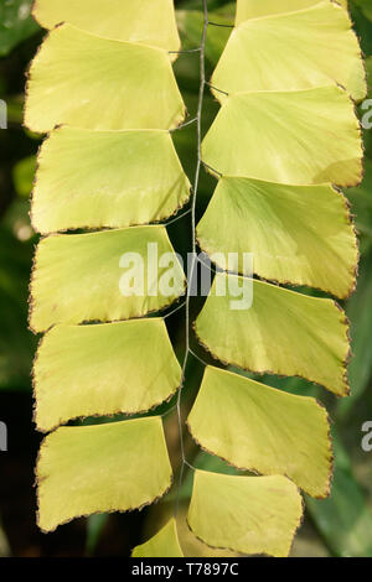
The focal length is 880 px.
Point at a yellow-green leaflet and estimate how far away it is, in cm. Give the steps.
Pixel: (107, 180)
Endpoints: (35, 187), (182, 171)
Apparent size = √((182 − 35)² + (187 − 171)²) = 148 px
Real size ≈ 4.7 cm
Depth = focal length × real size ÷ apparent size = 880 × 4.7 ÷ 148 = 27.9 cm
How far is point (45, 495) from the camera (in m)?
0.287
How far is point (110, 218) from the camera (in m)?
0.280
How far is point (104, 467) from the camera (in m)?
0.292
